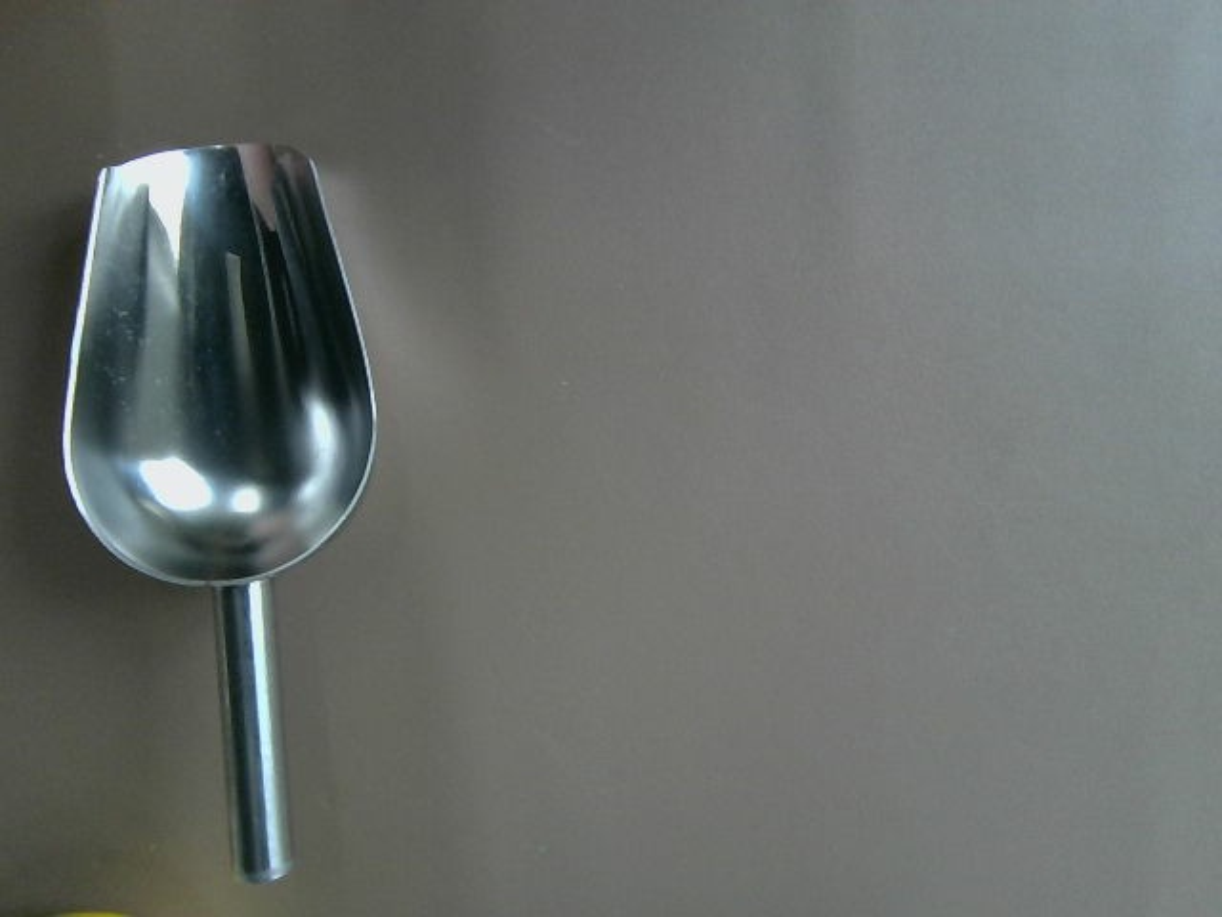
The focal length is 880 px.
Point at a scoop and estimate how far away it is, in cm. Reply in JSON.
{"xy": [220, 365], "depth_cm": 29.9}
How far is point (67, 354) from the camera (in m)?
0.313
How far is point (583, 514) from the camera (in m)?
0.328
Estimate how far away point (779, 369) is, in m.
0.325
